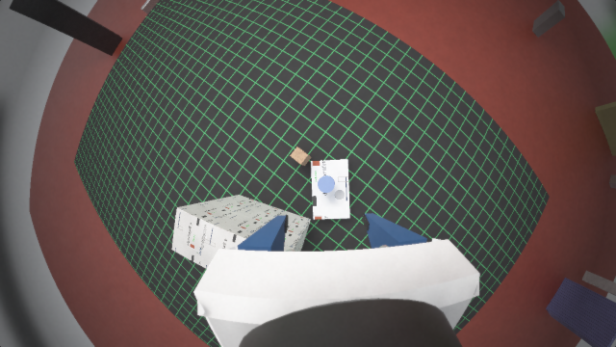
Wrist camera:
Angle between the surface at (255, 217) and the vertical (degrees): 0
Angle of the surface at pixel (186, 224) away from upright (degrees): 90
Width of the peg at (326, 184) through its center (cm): 3.0
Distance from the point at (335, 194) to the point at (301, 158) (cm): 10.1
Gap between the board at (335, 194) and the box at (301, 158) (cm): 0.6
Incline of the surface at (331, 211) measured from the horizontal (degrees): 0
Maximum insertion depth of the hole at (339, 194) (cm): 0.9
